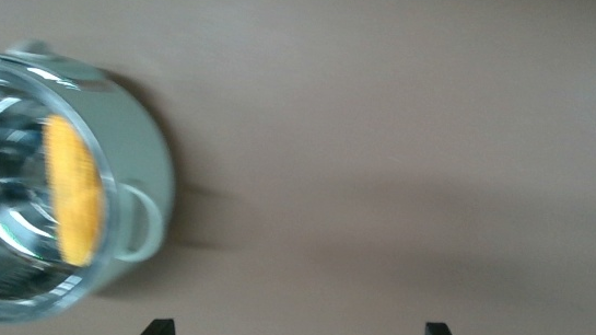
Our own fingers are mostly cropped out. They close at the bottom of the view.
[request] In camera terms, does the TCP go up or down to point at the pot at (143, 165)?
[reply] up
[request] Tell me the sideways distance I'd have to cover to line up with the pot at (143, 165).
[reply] left 17.0 centimeters
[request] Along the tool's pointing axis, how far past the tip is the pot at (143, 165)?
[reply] 25.5 centimeters
